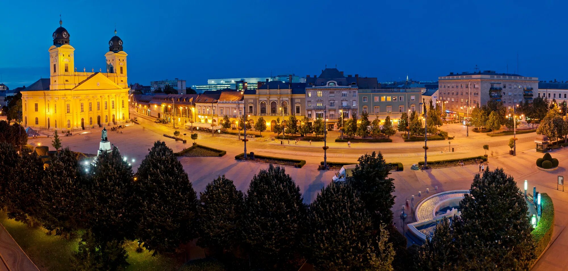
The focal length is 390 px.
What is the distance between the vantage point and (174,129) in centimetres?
7875

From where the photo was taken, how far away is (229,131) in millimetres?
70938

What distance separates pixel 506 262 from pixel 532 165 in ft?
97.3

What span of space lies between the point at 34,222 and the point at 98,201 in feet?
30.1

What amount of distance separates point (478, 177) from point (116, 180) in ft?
62.3

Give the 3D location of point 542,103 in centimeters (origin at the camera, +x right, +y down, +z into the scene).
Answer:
(4913, -612, 7456)

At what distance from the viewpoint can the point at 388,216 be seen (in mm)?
21766

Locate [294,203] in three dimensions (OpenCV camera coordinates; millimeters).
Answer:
(525, 3556, 20453)

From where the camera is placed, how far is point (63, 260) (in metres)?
23.0

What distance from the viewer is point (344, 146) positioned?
176 ft

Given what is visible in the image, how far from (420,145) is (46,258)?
4556 centimetres

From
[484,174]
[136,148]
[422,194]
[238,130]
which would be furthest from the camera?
[238,130]

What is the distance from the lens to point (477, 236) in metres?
17.7

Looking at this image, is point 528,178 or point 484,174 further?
point 528,178

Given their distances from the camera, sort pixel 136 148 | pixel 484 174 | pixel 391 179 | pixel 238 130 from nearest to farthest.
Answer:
pixel 484 174, pixel 391 179, pixel 136 148, pixel 238 130

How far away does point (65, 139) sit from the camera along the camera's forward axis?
65.6 meters

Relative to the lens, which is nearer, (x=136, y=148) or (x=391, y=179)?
(x=391, y=179)

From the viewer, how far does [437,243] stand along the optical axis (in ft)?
56.8

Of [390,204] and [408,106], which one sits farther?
[408,106]

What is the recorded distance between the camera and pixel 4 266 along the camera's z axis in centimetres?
2269

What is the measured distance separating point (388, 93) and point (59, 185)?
206 ft

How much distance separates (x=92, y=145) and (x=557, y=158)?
61385 mm

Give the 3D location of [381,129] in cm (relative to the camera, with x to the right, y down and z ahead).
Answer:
(1522, -100, 6128)
